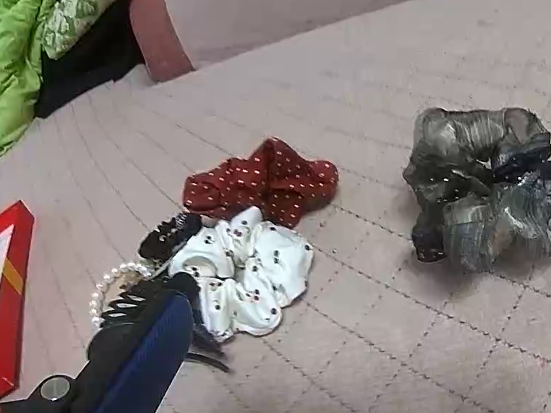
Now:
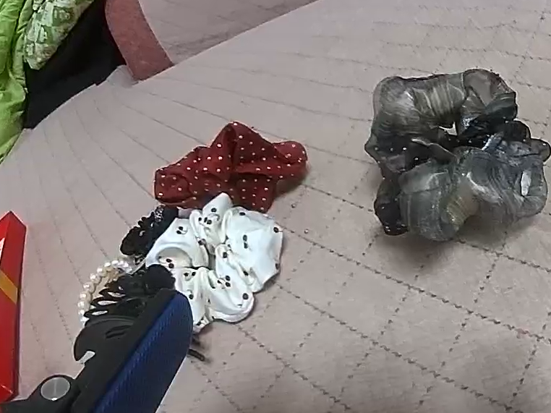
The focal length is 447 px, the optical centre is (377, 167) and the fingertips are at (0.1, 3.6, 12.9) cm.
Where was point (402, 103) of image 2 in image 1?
[444, 135]
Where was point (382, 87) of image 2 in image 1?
[424, 117]
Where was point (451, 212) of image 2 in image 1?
[489, 244]
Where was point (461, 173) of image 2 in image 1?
[501, 208]
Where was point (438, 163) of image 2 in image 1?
[478, 197]
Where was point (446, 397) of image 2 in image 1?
out of view
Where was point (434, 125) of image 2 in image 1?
[471, 158]
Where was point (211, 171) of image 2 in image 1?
[246, 183]
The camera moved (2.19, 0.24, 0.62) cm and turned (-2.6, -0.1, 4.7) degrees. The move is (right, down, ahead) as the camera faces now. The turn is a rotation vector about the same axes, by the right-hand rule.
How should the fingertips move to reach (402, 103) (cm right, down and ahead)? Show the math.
Same point in image 1: (444, 135)
Lens distortion: small
With the camera's turn undone = (444, 135) rotated by (2.6, 0.1, -4.7) degrees = (441, 109)
Disparity in x = 441 - 402 = 39 px
Pixels from centre = 441 - 377 = 64 px
Depth = (focal length × move right - pixels from centre × move ahead) / disparity = (447 × 2.19 - 64 × 0.62) / 39 = (978.93 - 39.68) / 39 = 939.25 / 39 = 24.1 cm
Right of the camera = (x - centre x) × depth / focal length = (402 - 377) × 24.1 / 447 = 1.3 cm
Down from the camera = (y - centre y) × depth / focal length = (103 - 167) × 24.1 / 447 = -3.5 cm
From the fingertips = (right, down, depth) - fingertips = (1.3, -3.5, 24.1) - (0.1, 3.6, 12.9) = (1.2, -7.1, 11.2) cm
Would the fingertips close on that exact spot? no
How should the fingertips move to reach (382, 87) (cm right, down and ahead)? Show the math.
Same point in image 1: (424, 117)
Lens distortion: small
With the camera's turn undone = (424, 117) rotated by (2.6, 0.1, -4.7) degrees = (420, 93)
Disparity in x = 420 - 382 = 38 px
Pixels from centre = 420 - 377 = 43 px
Depth = (focal length × move right - pixels from centre × move ahead) / disparity = (447 × 2.19 - 43 × 0.62) / 38 = (978.93 - 26.66) / 38 = 952.27 / 38 = 25.1 cm
Right of the camera = (x - centre x) × depth / focal length = (382 - 377) × 25.1 / 447 = 0.3 cm
Down from the camera = (y - centre y) × depth / focal length = (87 - 167) × 25.1 / 447 = -4.5 cm
From the fingertips = (right, down, depth) - fingertips = (0.3, -4.5, 25.1) - (0.1, 3.6, 12.9) = (0.2, -8.1, 12.2) cm
Would the fingertips close on that exact spot? no
